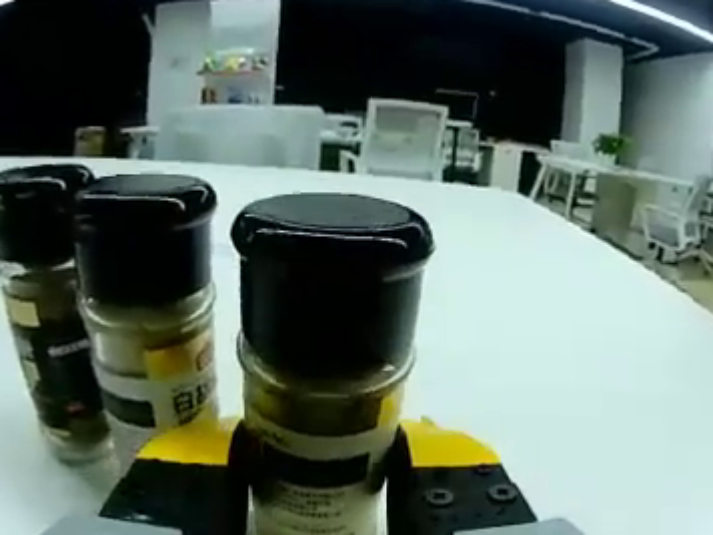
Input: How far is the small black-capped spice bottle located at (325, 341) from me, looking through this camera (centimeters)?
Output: roughly 8.0 cm
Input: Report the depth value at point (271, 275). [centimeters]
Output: roughly 7.7 cm
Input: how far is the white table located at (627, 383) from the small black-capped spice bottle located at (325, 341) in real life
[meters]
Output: roughly 0.247 m
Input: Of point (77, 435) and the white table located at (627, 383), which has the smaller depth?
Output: point (77, 435)
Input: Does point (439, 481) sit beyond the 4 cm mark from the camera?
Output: yes
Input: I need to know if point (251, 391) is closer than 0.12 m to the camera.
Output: yes
